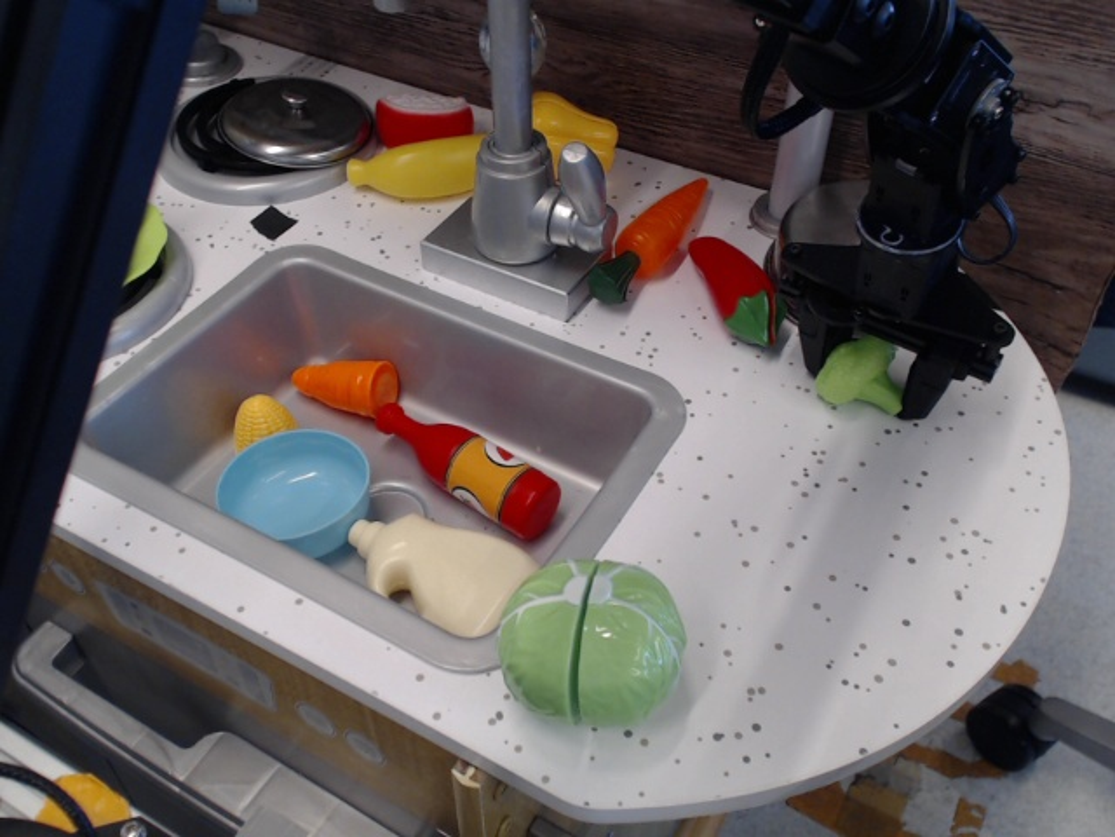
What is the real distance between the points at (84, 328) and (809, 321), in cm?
37.5
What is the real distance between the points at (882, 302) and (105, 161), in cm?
36.3
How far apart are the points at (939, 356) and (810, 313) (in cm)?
5.9
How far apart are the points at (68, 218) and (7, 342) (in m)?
0.02
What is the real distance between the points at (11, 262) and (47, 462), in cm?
3.5
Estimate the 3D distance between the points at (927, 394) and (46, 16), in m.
0.41
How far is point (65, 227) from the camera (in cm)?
14.3
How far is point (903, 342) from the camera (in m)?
0.47
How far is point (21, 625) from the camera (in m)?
0.17
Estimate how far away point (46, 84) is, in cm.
13.1
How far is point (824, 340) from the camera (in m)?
0.48
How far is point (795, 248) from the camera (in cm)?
47.2
